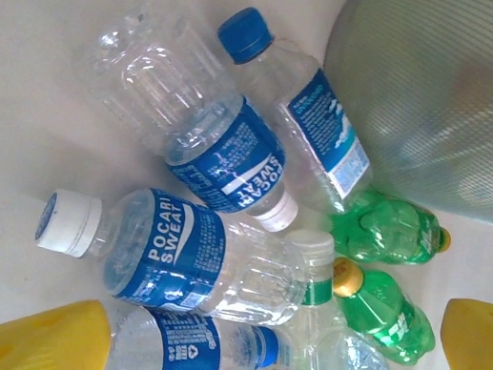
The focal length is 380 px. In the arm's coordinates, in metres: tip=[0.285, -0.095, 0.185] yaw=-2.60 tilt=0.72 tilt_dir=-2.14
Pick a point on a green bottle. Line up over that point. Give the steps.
Green bottle: pixel (387, 314)
Where the gripper would land: (119, 218)
Gap right in the image ≈ 0.213 m
Gap up in the image ≈ -0.119 m
Image right, in the arm's axes = (cos(yaw), sin(yaw)) = (cos(-2.60), sin(-2.60)) = (-0.857, -0.516)
Image up, in the arm's axes = (-sin(yaw), cos(yaw)) = (0.516, -0.857)
Move = gap right * image right + gap up * image up = 0.213 * (-0.857, -0.516) + (-0.119) * (0.516, -0.857) = (-0.244, -0.008) m
Target = tip + move = (0.285, -0.095) + (-0.244, -0.008) = (0.041, -0.103) m
Length of the move = sqrt((-0.244)^2 + (-0.008)^2) = 0.244 m
Lined up before moving (within 0.02 m)? 0.244 >= 0.02, so no
